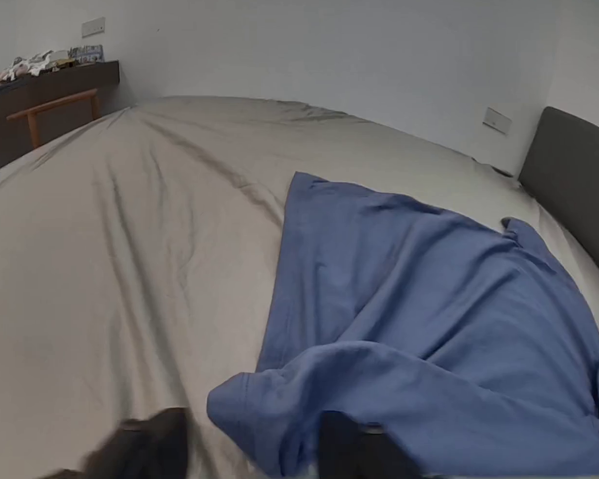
**Question:** Find the distance between the spot at [312, 175] and the camera. (in cm) No need to be exact. Just the number.
**Answer:** 47

**Question:** Find the distance between the spot at [145, 249] and the camera. (in cm) No need to be exact. Just the number.
**Answer:** 26

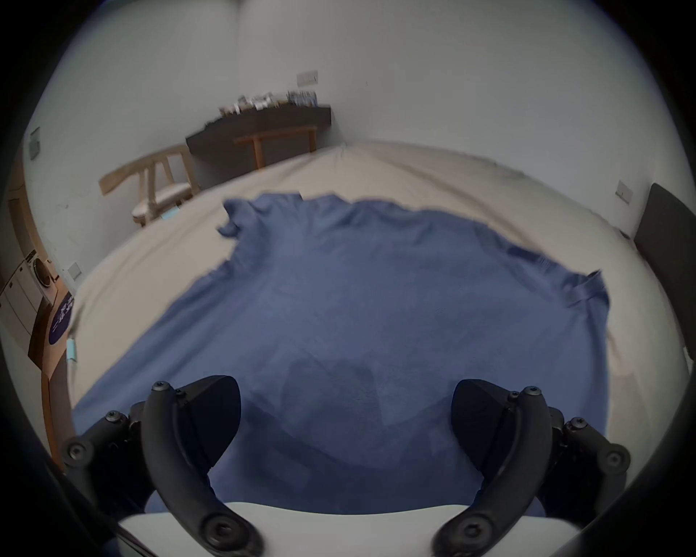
**Question:** Find the distance between the spot at [303, 139] and the camera. (in cm) No need to be exact. Just the number.
**Answer:** 97

**Question:** Find the distance between the spot at [460, 423] and the camera. (in cm) No need to be exact. Just the number.
**Answer:** 9

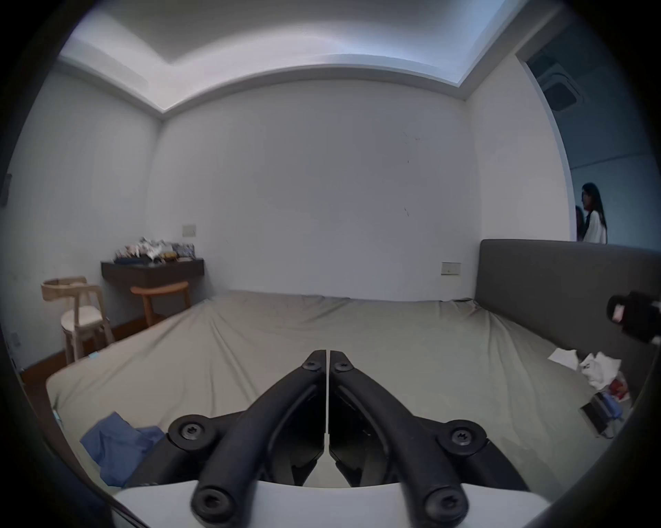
**Question:** Find the distance between the spot at [254, 298] and the camera. (in cm) No need to be exact. Just the number.
**Answer:** 127

**Question:** Find the distance between the spot at [178, 295] and the camera. (in cm) No need to be exact. Just the number.
**Answer:** 111

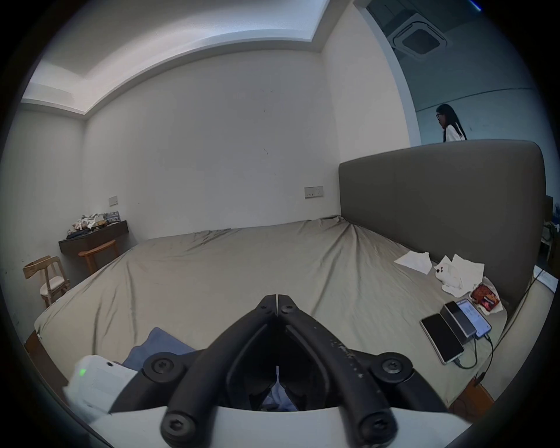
**Question:** Find the distance between the spot at [248, 136] and the camera. (in cm) No need to be exact. Just the number.
**Answer:** 130

**Question:** Find the distance between the spot at [299, 145] and the camera. (in cm) No need to be exact. Just the number.
**Answer:** 136

